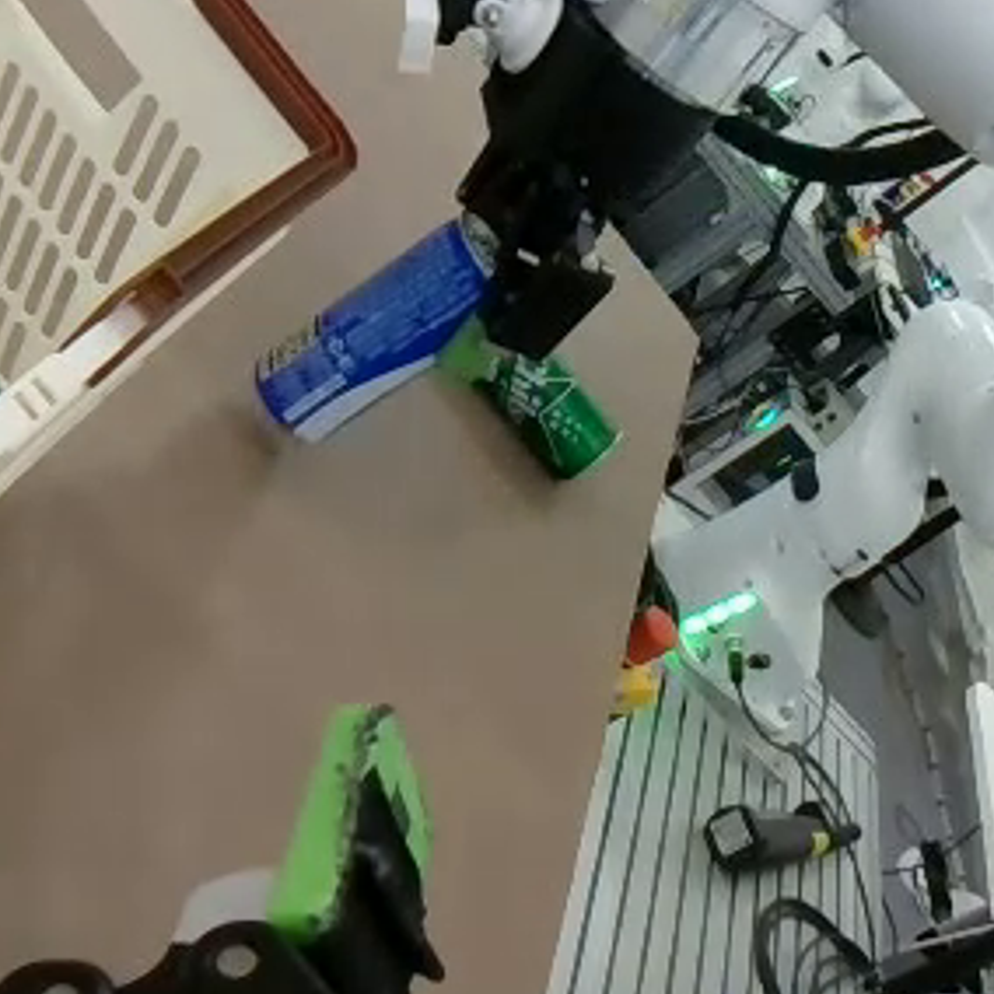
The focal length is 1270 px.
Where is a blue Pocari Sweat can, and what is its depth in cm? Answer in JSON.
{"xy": [379, 337], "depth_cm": 57.8}
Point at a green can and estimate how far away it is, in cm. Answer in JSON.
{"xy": [540, 400], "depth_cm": 82.7}
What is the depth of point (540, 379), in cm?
82.9
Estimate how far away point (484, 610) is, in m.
0.68
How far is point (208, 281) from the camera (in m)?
0.30
